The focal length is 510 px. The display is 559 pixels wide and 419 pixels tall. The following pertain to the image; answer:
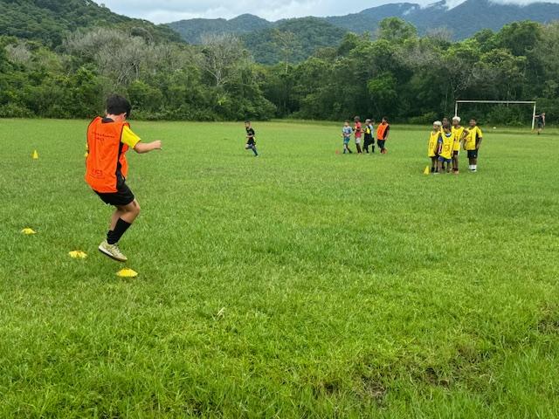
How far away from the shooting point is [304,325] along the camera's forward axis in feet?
14.1

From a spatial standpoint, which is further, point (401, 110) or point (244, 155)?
point (401, 110)

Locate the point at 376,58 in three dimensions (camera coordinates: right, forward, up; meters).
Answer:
(13.09, 68.44, 20.26)

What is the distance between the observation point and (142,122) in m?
56.9

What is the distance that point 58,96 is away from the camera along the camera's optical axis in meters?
55.5

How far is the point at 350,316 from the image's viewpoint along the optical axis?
4.45 metres

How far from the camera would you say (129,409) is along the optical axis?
312 cm

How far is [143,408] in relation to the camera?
3.16 m

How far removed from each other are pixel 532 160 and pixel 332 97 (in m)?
56.3

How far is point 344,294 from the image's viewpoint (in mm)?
5008

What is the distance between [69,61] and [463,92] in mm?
53943

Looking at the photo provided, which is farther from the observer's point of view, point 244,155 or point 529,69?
point 529,69

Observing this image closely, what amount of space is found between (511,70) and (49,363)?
6182cm

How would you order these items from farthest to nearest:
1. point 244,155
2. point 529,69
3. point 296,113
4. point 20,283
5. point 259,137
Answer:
1. point 296,113
2. point 529,69
3. point 259,137
4. point 244,155
5. point 20,283

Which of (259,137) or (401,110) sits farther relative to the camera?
(401,110)

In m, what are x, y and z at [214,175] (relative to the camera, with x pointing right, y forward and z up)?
(-1.86, 14.54, 0.99)

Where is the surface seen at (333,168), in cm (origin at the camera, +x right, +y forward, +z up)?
(173, 1639, 131)

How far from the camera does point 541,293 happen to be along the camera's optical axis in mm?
5098

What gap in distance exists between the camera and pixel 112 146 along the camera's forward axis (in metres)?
5.34

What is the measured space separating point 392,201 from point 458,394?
7.30 m

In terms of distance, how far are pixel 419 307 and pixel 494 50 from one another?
205 feet

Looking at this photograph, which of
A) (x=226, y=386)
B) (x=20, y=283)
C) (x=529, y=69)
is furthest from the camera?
(x=529, y=69)

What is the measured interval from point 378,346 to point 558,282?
276 centimetres
